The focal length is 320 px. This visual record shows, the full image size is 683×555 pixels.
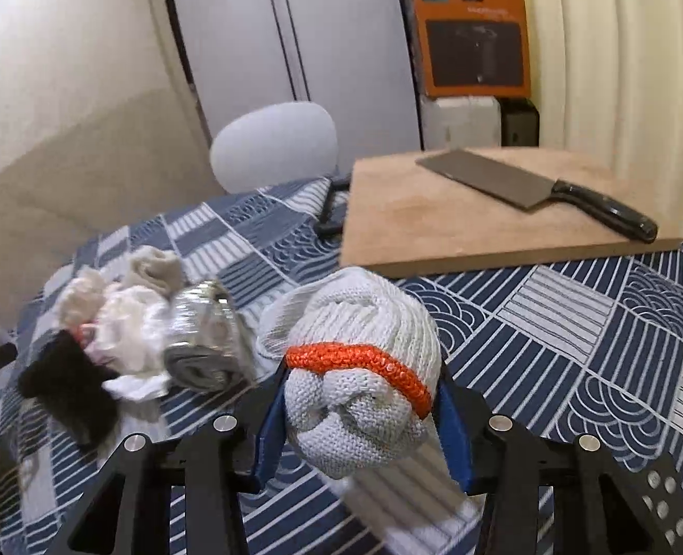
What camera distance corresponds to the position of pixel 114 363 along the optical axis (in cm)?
19.5

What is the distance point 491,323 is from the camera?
0.639 feet

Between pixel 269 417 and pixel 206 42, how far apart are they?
1.634 metres

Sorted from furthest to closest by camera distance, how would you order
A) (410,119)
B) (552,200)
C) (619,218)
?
(410,119) > (552,200) > (619,218)

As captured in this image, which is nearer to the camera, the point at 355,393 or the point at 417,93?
the point at 355,393

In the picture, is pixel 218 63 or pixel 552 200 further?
pixel 218 63

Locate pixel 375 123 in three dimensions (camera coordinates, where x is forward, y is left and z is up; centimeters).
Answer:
(133.7, -14.7, 70.6)

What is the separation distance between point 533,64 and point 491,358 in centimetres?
126.0

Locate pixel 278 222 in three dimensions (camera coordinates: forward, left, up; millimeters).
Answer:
(370, 75, 65)

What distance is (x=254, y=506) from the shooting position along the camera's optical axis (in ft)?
0.437

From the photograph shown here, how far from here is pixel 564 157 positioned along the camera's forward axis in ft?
1.153

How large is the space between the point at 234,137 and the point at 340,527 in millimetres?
981

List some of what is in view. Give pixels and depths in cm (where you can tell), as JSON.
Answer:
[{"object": "cleaver", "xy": [499, 181], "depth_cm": 30.1}, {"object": "white chair", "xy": [277, 145], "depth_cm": 85.8}, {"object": "wooden cutting board", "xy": [416, 228], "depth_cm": 27.1}, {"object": "orange band", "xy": [365, 348]}]

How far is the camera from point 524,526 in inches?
1.50

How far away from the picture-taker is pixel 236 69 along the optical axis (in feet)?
3.880

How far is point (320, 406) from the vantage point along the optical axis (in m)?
0.091

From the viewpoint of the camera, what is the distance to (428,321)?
108 mm

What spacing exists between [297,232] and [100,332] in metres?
0.221
